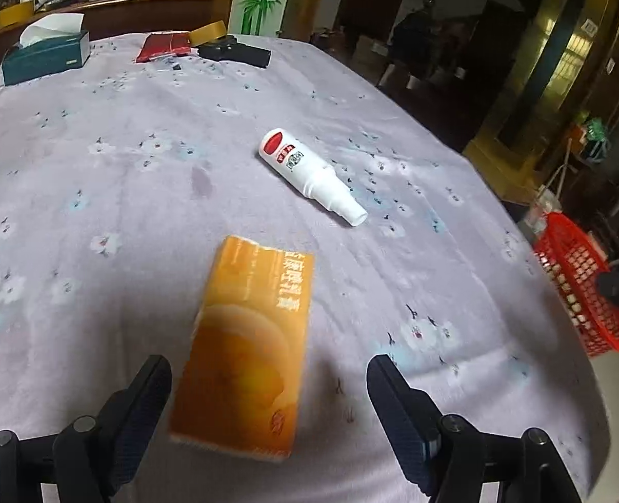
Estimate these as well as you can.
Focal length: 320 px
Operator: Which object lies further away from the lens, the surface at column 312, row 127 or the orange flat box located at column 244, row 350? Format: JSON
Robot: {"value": "surface at column 312, row 127"}
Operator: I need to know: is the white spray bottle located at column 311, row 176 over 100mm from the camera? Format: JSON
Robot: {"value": true}
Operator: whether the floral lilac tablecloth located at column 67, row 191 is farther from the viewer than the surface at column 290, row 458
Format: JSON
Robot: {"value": true}
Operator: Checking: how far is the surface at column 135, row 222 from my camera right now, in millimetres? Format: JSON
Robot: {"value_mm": 175}
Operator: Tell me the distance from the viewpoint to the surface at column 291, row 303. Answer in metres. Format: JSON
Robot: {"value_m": 0.14}
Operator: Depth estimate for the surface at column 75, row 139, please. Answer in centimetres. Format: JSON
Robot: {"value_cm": 22}
